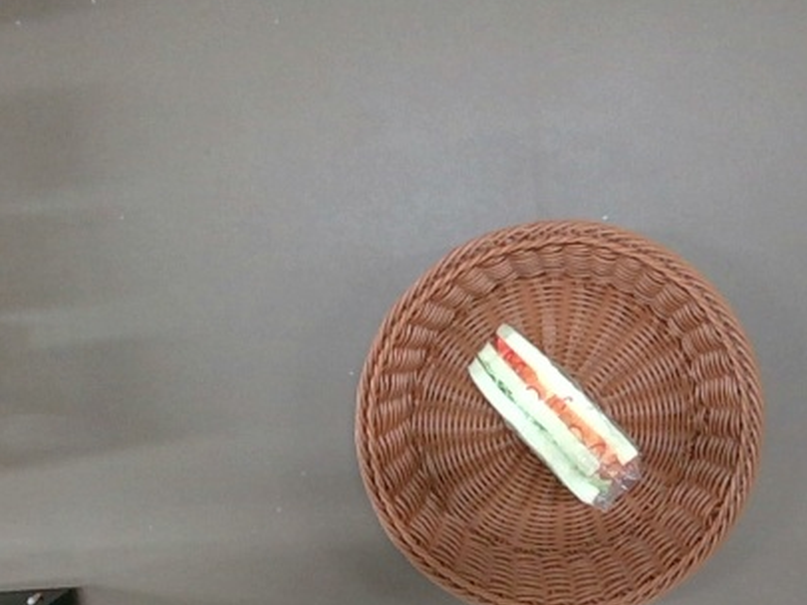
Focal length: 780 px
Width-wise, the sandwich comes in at 1.9 inches.
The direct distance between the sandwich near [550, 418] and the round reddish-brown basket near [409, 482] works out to 5.3 inches.
